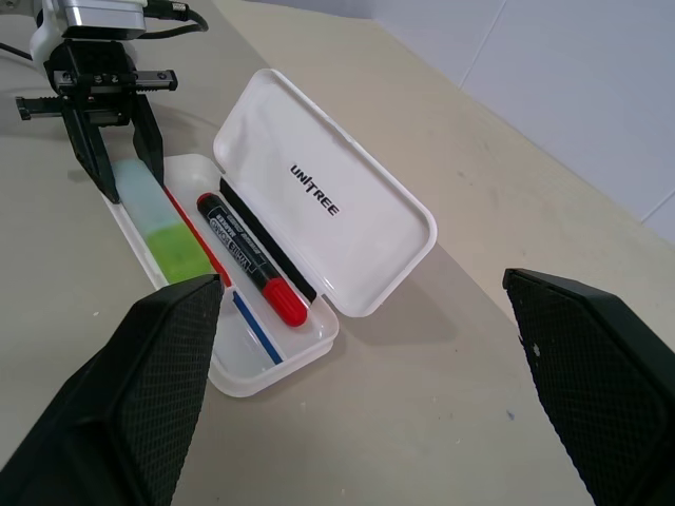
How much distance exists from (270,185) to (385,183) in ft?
0.330

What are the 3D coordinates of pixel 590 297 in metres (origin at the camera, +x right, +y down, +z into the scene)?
(0.045, 0.008, 0.072)

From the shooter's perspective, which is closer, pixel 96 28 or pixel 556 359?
pixel 556 359

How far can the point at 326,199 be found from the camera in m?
0.292

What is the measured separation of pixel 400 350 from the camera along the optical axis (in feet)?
1.020

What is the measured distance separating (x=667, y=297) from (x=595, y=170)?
26.3 centimetres

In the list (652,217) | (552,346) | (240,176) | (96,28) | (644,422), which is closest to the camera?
(644,422)

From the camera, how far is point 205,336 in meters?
0.090

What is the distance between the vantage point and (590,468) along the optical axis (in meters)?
0.070

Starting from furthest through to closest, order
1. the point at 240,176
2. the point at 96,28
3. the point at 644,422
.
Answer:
1. the point at 240,176
2. the point at 96,28
3. the point at 644,422

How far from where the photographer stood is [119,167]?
29.7 centimetres

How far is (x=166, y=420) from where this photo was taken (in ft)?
0.224

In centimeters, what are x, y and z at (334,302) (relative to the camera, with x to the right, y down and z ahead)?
(0.2, 3.4, 28.9)

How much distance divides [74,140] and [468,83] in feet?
2.376

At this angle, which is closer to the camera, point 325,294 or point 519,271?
point 519,271

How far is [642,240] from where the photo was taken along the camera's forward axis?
58.5 centimetres

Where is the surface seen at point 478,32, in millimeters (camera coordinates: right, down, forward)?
(270, -408, 760)

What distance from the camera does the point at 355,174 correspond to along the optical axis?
0.908 ft

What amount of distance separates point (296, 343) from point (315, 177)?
4.56 inches

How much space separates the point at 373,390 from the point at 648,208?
602mm

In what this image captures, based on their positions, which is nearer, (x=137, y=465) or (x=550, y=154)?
(x=137, y=465)

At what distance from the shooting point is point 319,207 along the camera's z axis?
0.974ft

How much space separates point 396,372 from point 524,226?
1.021ft
